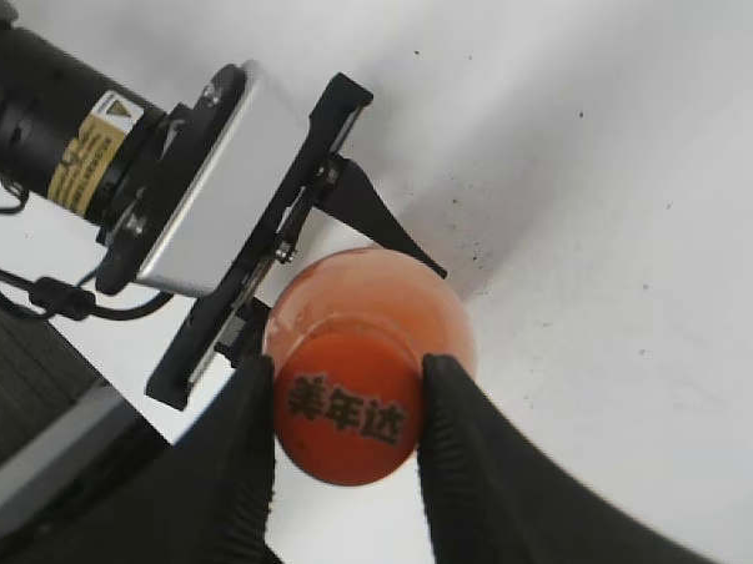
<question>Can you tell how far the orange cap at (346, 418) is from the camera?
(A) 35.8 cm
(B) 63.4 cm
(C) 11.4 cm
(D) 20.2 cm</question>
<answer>C</answer>
